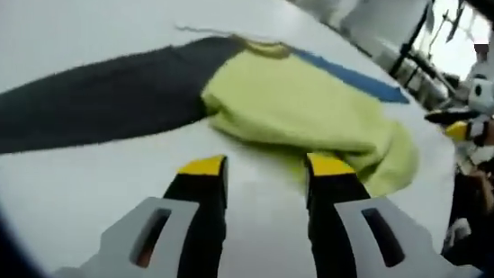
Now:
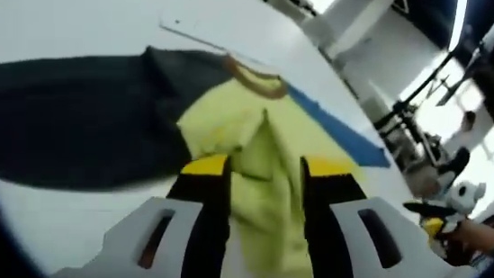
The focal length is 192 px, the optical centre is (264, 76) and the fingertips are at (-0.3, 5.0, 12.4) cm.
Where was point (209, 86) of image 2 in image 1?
[224, 60]
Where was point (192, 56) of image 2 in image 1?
[204, 42]
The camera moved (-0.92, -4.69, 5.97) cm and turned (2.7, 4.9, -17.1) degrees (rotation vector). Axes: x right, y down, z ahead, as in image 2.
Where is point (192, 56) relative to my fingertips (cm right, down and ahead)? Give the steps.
In image 1: (204, 42)
Lens distortion: too large to triangulate
Estimated depth ≈ 24.5 cm
Right of the camera ≈ -9.8 cm
Down from the camera ≈ -2.7 cm
Offset = (right, down, depth) − fingertips = (-9.8, -2.7, 24.5) − (-0.3, 5.0, 12.4) = (-9.5, -7.7, 12.1) cm
Would closing now pinch that exact spot? no
